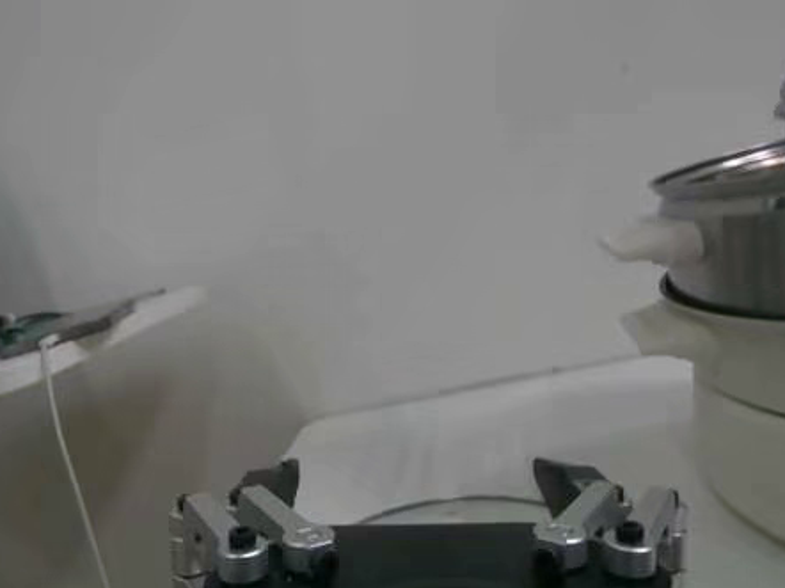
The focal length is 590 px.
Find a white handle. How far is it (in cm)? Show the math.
Location: (663, 242)
Endpoints: (614, 235), (704, 247)
Size in pixels = sqrt((704 - 614)^2 + (247 - 235)^2) = 91 px
Real size ≈ 5.3 cm
Depth = focal length * real size / size in pixels = 590 * 5.3 / 91 = 34.4 cm
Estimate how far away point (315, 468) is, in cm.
61.7
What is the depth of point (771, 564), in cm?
33.2
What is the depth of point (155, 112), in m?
0.71
